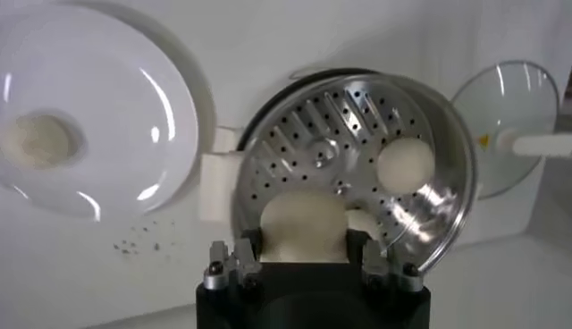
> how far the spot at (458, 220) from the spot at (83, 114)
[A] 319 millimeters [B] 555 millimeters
[B]
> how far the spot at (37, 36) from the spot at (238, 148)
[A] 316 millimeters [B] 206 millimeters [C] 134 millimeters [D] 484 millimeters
[A]
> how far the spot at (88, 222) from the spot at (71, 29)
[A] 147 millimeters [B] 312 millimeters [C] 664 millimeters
[B]
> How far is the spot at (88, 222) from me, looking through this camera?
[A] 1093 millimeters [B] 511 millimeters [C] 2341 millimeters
[B]
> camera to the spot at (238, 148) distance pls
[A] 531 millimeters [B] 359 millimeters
[B]
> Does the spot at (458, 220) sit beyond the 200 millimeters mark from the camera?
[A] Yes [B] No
[A]
